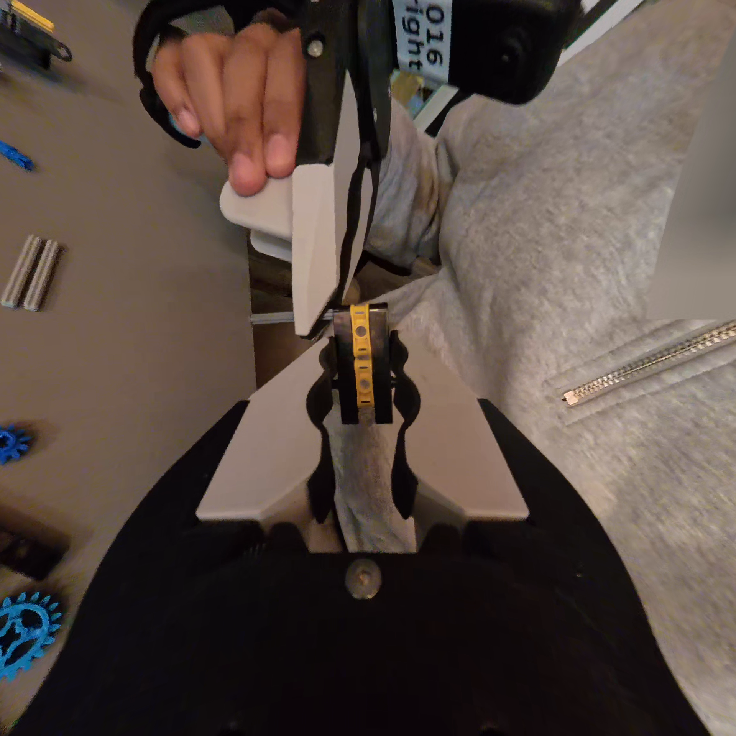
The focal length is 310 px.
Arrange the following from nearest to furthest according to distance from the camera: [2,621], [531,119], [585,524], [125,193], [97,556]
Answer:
[585,524], [2,621], [97,556], [125,193], [531,119]

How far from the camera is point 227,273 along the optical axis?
0.691 feet

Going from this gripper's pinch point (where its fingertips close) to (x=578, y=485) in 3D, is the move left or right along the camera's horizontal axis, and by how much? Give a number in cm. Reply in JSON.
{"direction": "right", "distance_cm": 10.0}

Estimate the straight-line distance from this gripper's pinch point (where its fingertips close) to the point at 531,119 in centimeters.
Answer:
20.2

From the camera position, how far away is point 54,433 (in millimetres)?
121

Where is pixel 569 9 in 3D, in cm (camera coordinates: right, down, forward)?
(7.8, -13.9, 12.0)

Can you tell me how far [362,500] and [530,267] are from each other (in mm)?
160

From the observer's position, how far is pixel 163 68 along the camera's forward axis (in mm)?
142

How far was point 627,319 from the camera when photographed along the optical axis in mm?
141

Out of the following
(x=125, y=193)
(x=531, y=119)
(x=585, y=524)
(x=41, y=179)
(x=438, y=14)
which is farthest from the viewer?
(x=531, y=119)

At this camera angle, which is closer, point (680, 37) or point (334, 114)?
point (334, 114)

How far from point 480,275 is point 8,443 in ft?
0.78

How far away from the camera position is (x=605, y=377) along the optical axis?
5.66 inches

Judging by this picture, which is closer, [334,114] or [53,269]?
[334,114]

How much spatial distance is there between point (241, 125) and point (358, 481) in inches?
6.81

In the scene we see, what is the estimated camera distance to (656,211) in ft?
0.46

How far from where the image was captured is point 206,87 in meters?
0.14

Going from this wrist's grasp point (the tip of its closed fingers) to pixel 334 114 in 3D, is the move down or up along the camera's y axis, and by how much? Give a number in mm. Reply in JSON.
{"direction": "up", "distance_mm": 75}

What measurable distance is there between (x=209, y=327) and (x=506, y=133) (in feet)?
0.81

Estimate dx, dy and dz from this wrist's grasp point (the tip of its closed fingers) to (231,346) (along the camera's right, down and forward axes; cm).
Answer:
(-8.3, 0.1, 3.6)

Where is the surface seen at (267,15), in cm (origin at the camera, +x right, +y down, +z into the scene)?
(-4.6, -16.1, 14.0)

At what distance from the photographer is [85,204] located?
168 millimetres

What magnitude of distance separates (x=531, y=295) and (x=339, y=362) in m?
0.11

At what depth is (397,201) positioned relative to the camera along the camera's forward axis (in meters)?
0.28

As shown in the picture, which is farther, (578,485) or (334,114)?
(578,485)

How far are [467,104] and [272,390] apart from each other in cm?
32.2

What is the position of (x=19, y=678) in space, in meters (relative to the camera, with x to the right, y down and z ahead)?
(-0.105, 0.094, 0.093)
